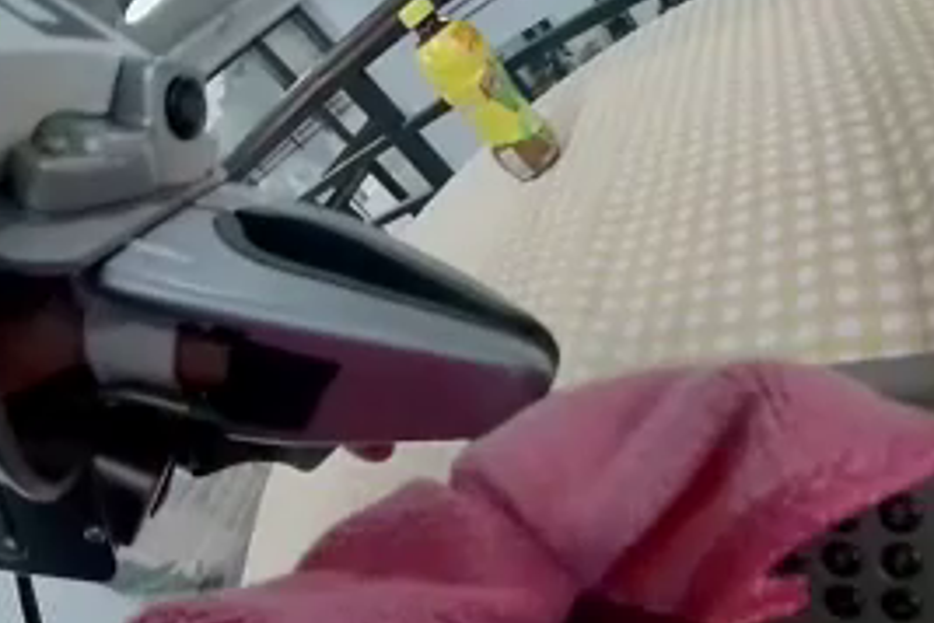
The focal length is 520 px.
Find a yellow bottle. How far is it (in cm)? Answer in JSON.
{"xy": [460, 64], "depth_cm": 47.6}
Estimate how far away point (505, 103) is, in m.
0.51
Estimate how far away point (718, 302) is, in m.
0.30
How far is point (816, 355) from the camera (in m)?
0.24
